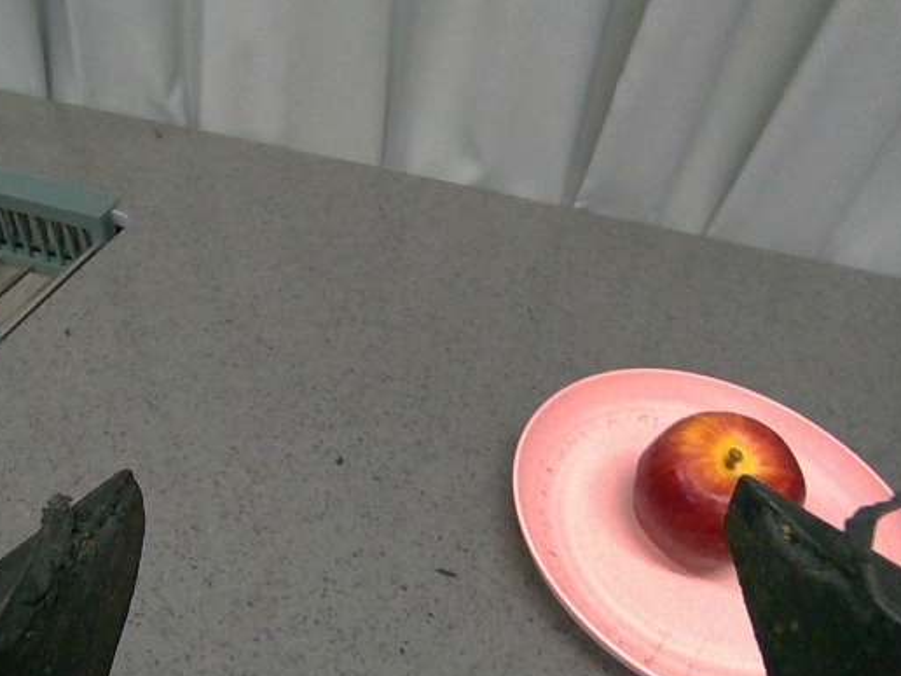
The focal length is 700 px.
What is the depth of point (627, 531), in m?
0.392
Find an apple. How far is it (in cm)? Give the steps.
Location: (688, 470)
Opposite edges: (646, 533), (776, 434)
Span in pixels = sqrt((776 - 646)^2 + (533 - 434)^2) = 163 px
Actual span: about 8.3 cm
Depth = focal length * actual span / span in pixels = 700 * 8.3 / 163 = 35.6 cm
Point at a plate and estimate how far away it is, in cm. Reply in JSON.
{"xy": [673, 624], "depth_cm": 35.3}
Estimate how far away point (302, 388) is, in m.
0.471
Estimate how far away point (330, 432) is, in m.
0.443
